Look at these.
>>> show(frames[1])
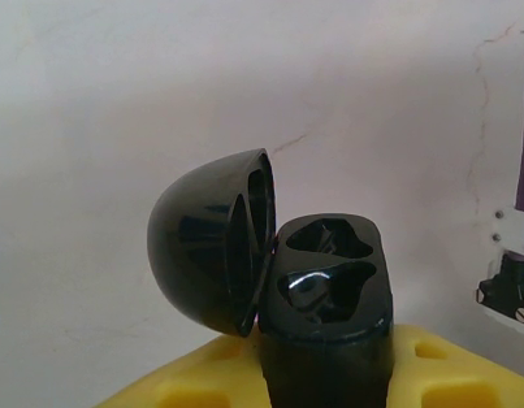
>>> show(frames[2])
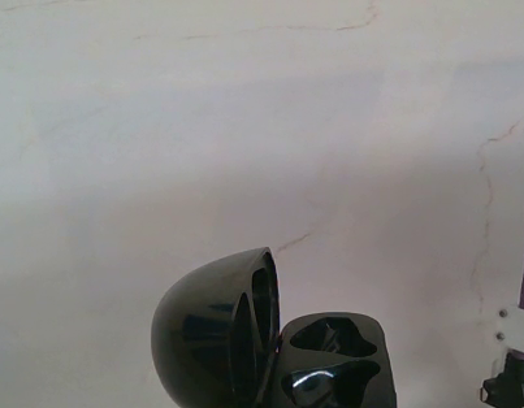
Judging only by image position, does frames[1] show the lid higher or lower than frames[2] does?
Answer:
higher
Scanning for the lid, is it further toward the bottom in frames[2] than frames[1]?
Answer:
yes
